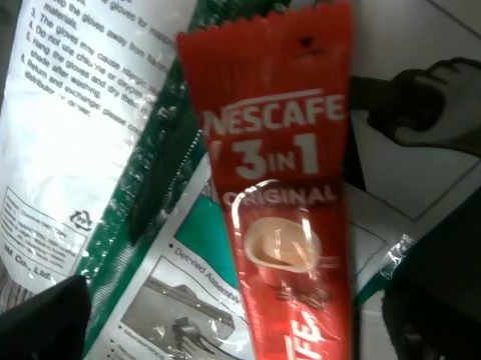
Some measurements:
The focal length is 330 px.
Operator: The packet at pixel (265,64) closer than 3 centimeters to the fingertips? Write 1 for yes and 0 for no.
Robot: 0
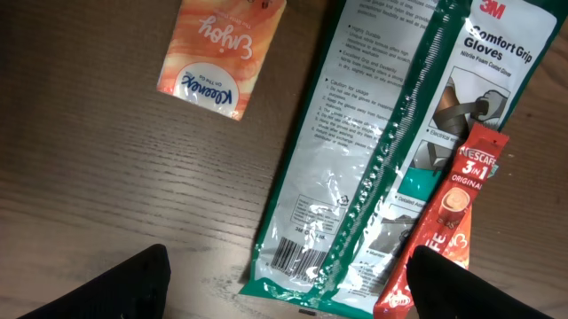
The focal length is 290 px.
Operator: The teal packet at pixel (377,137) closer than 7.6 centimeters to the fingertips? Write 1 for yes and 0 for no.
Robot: 0
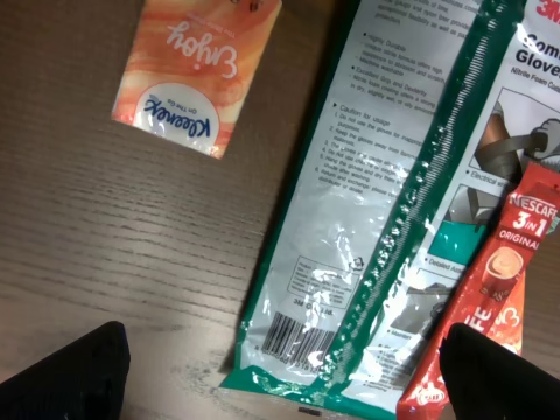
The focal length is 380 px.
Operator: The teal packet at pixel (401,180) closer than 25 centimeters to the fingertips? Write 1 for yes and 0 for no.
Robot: 1
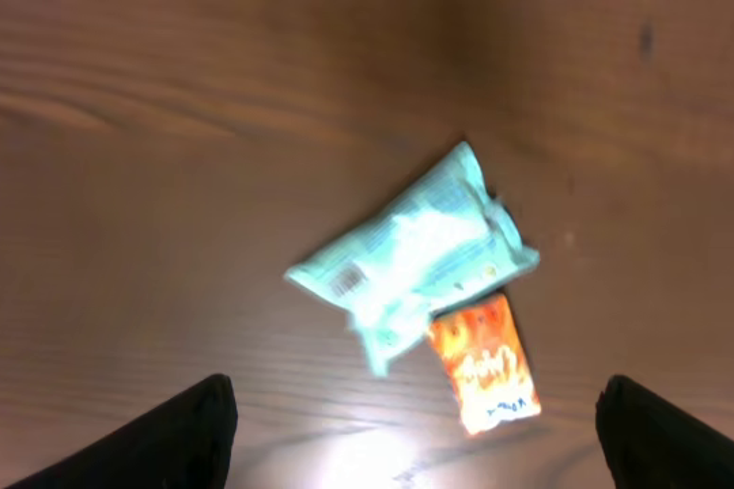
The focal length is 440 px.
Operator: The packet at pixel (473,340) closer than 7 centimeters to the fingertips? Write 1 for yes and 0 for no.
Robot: 0
